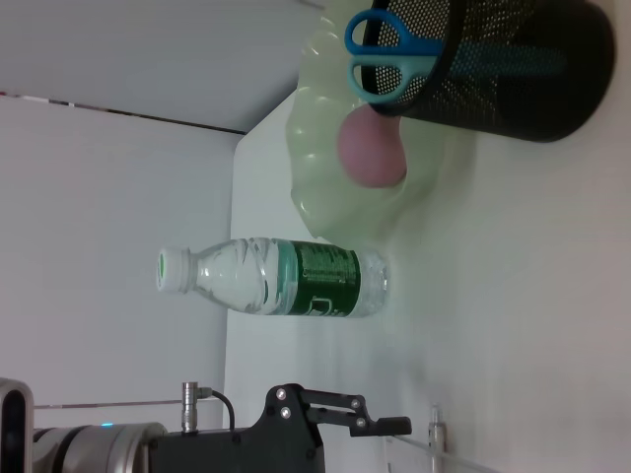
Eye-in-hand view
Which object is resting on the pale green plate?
A rounded pink object resembling a peach
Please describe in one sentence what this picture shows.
The picture, which appears turned on its side, shows a clear bottle with a green label, a pale green plate holding a pink object, and a black container with blue-handled scissors on a white surface, with robotic equipment at the edge.
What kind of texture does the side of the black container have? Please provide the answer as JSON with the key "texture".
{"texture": "mesh"}
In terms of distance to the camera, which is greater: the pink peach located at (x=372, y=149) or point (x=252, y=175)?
point (x=252, y=175)
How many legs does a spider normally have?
Eight legs
